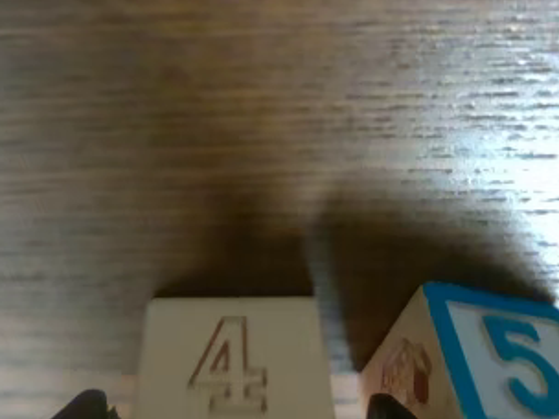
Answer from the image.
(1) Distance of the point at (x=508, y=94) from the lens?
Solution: About 8.5cm.
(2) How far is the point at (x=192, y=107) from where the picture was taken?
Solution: About 8.3cm.
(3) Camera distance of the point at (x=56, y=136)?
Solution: About 8.4cm.
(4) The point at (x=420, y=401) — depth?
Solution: About 9.7cm.
